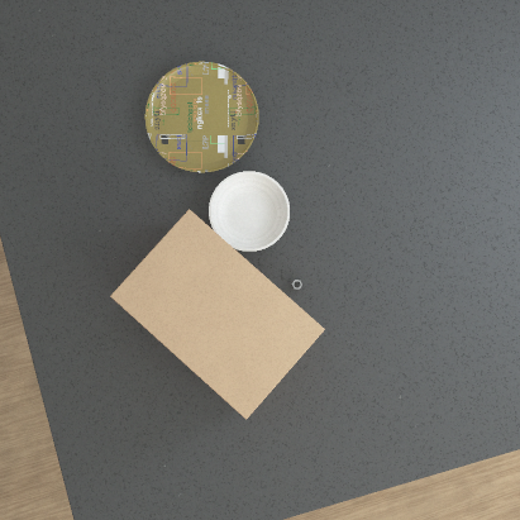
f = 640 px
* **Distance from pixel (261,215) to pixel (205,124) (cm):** 15.3cm
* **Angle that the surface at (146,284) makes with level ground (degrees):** 0 deg
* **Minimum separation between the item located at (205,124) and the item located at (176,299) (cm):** 6.8cm
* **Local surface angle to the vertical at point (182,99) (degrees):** 90 deg
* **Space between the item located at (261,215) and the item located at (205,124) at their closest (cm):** 1.8cm
